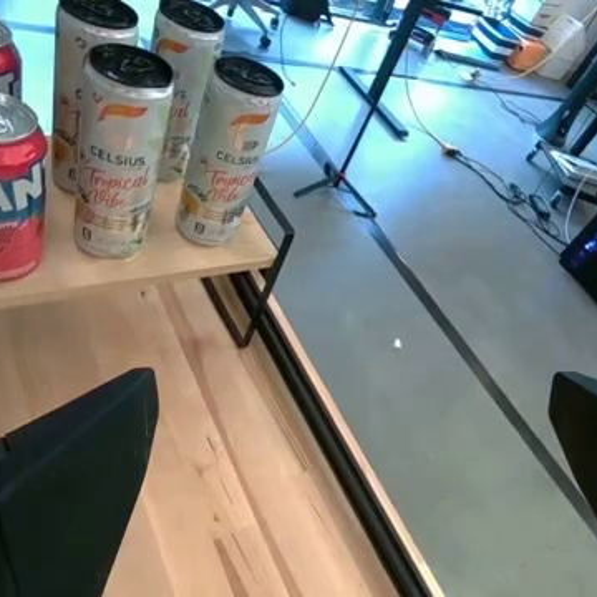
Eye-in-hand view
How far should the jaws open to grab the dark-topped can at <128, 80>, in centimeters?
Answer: Roughly 5.3 cm.
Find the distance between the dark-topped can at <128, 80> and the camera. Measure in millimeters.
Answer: It's 338 mm away.
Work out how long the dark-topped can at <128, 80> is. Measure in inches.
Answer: Around 6.3 in long.
